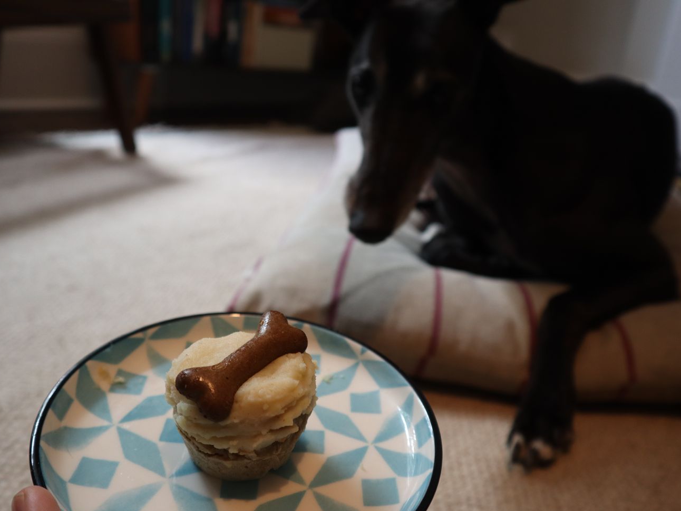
(1) From this vantage point, how far off is the cupcake at 243,398?
A) 24.2 cm
B) 13.5 cm
C) 7.6 cm
D) 43.2 cm
Solution: A)
(2) Tell me the distance between the camera and the spot at 182,470.
A) 42.4 cm
B) 25.9 cm
Solution: B)
(3) Find the depth of the bone-shaped dog biscuit at 240,365.
A) 24.6 cm
B) 39.4 cm
Solution: A)
(4) Tell me the distance from the viewpoint to the cupcake base at 242,463.
A) 39.8 cm
B) 25.1 cm
C) 15.8 cm
Solution: B)
